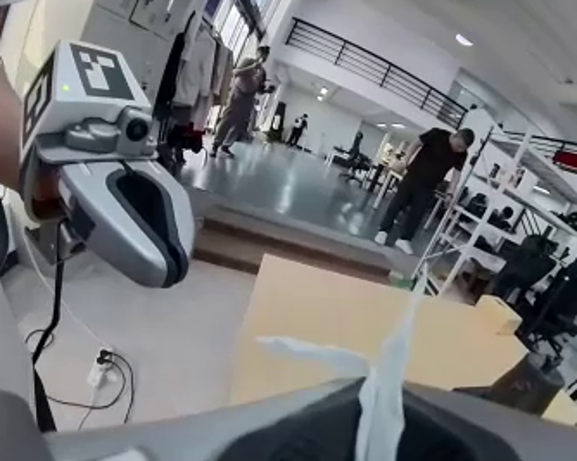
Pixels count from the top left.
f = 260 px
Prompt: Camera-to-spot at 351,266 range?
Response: about 2.52 m

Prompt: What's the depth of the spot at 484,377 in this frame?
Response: about 0.49 m

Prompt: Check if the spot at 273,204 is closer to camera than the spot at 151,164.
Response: no

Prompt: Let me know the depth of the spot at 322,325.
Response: about 0.59 m

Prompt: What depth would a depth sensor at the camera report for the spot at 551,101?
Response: about 1.85 m

